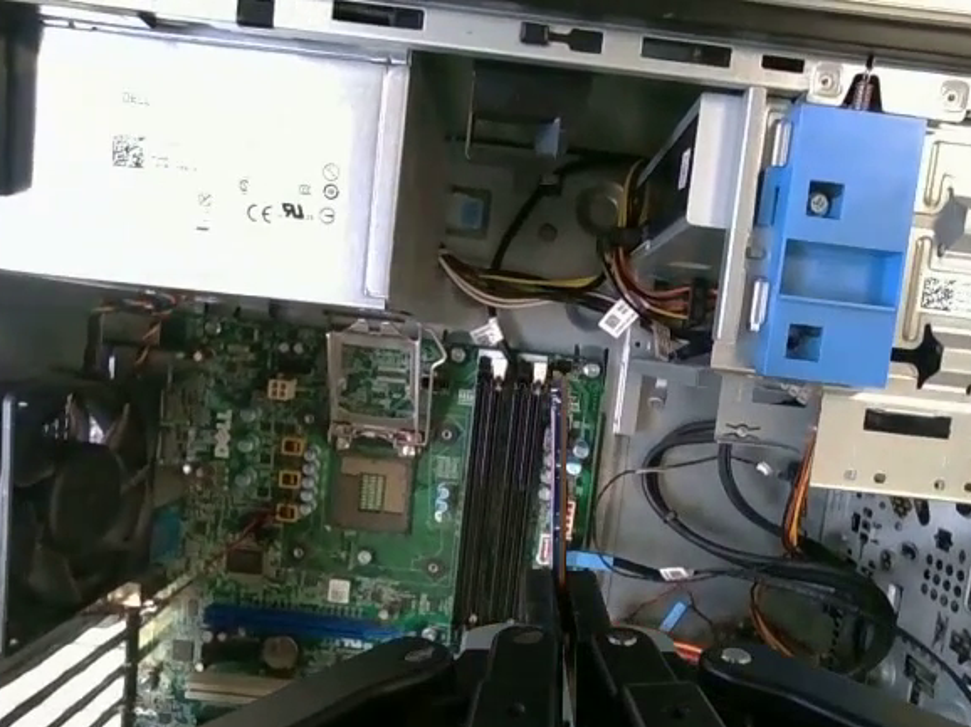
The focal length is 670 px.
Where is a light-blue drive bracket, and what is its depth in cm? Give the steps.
Location: (824, 235)
Edge pixels: (809, 382), (850, 109)
Span in the image = √((850 - 809)² + (382 - 109)²) = 276 px
Physical span ≈ 8.2 cm
Distance = focal length × physical span / span in the image = 670 × 8.2 / 276 = 19.9 cm
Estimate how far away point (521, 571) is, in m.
0.364
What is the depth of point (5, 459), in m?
0.216
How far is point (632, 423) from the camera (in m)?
0.365
